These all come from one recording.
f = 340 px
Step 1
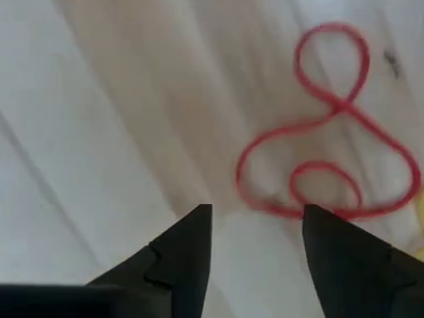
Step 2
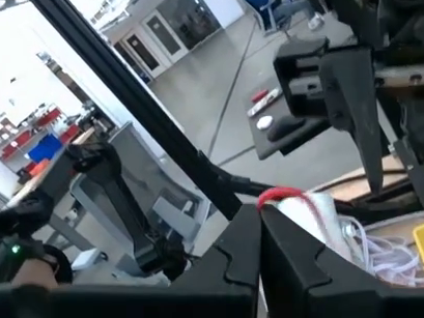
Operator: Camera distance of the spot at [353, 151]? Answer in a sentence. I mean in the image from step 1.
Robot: It's 0.131 meters away.
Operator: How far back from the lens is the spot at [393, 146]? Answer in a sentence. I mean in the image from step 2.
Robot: The depth is 0.704 meters.
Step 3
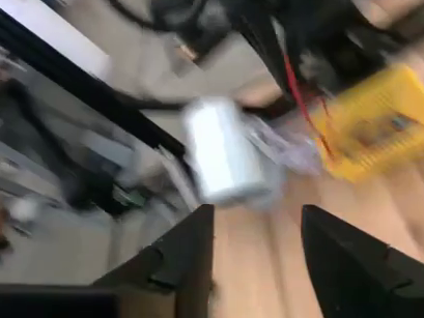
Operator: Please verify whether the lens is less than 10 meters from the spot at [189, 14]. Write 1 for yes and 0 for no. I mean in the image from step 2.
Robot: 1
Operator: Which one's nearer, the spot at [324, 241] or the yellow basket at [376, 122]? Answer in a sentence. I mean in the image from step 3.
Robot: The spot at [324, 241] is the nearer one.
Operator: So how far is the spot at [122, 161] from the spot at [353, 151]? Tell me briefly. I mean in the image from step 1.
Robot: Looks like 0.094 meters.
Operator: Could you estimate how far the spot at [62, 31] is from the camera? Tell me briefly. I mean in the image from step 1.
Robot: Around 0.128 meters.
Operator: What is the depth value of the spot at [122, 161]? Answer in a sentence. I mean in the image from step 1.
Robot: That's 0.141 meters.
